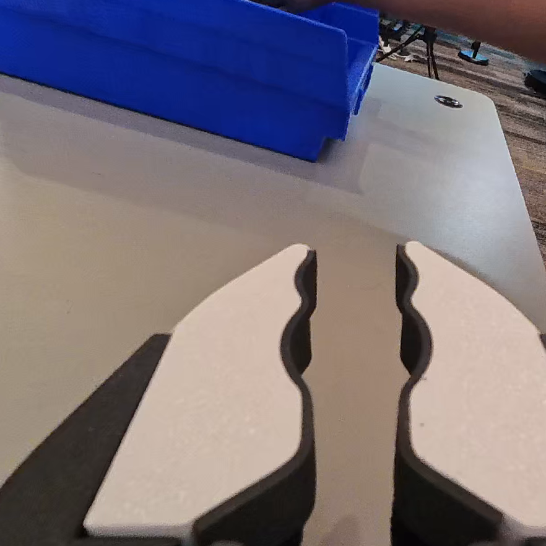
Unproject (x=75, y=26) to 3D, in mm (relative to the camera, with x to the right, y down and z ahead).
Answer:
(-130, -171, 386)

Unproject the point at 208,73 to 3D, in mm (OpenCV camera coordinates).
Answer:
(-39, -142, 377)

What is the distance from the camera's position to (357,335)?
0.840ft

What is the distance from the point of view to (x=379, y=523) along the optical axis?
18.1 centimetres

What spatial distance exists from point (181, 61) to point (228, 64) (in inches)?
1.41

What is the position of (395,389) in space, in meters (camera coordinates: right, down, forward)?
(0.061, 0.057, 0.231)

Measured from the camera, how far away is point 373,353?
24.8 cm

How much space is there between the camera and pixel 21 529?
0.07 m

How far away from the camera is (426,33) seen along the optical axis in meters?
2.82

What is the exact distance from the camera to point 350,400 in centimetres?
22.4

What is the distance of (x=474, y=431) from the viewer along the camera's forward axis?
69 mm

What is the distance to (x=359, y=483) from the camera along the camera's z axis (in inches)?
7.56

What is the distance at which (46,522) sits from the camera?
6.8 cm
